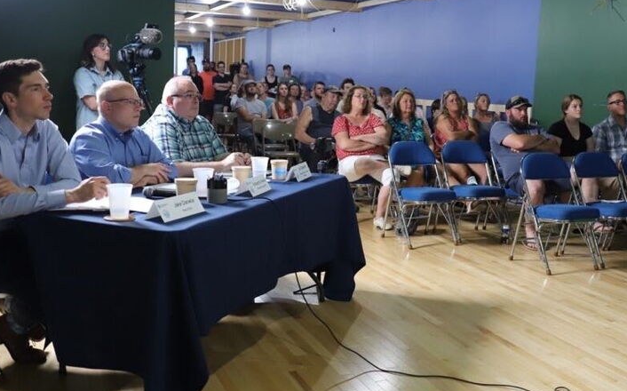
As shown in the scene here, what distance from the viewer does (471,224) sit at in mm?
6329

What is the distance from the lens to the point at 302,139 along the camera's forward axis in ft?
23.3

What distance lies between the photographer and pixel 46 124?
2779mm

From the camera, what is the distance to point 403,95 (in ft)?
20.1

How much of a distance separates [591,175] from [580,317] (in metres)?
1.99

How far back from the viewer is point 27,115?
8.59ft

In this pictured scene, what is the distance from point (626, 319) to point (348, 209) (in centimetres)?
171

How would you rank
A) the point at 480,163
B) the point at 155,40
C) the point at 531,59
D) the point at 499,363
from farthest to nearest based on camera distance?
the point at 531,59 → the point at 480,163 → the point at 155,40 → the point at 499,363

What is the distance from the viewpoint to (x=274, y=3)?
475 inches

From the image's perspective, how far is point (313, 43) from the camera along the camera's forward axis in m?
14.0

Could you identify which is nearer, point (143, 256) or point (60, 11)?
point (143, 256)

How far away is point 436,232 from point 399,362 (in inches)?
119

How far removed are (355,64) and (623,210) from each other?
25.9 ft

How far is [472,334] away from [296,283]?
124cm

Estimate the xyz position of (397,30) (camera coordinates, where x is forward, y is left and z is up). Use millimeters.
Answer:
(10811, -1399, 2746)

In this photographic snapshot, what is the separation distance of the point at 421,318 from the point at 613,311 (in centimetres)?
121

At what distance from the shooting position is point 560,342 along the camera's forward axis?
3.30m

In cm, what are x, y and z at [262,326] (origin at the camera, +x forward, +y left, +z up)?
(338, 27, -68)

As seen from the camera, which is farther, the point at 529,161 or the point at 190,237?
the point at 529,161

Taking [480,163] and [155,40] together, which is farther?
[480,163]

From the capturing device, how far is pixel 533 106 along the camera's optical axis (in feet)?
25.4

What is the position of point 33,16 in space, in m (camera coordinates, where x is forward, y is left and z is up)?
(4.71, 2.03, 1.30)

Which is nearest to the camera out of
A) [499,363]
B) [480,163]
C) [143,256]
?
[143,256]
